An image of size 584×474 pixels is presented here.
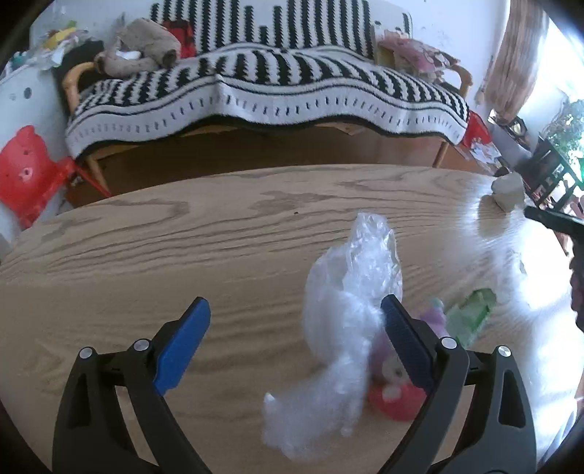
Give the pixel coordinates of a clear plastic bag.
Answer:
(350, 292)

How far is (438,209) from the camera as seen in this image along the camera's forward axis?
0.230m

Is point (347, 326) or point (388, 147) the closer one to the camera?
point (347, 326)

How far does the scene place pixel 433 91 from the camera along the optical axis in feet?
2.021

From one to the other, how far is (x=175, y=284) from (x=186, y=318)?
0.263ft

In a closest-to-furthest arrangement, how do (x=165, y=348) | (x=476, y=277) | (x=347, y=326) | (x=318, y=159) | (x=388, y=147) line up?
(x=165, y=348) < (x=347, y=326) < (x=476, y=277) < (x=318, y=159) < (x=388, y=147)

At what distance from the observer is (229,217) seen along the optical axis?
0.197 meters

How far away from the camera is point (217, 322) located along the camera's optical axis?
14.2cm

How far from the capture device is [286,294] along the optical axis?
15.9 cm

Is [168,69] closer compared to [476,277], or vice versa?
[476,277]

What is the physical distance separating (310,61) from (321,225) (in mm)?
666

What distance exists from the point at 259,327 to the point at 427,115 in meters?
0.901

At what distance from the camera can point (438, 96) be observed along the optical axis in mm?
617

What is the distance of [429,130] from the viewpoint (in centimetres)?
69.4

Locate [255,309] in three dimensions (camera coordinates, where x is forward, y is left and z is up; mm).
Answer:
(150, 26, -51)

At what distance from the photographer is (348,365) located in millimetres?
100

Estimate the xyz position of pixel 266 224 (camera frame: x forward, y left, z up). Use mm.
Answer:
(196, 22, 11)

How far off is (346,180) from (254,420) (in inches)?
9.42
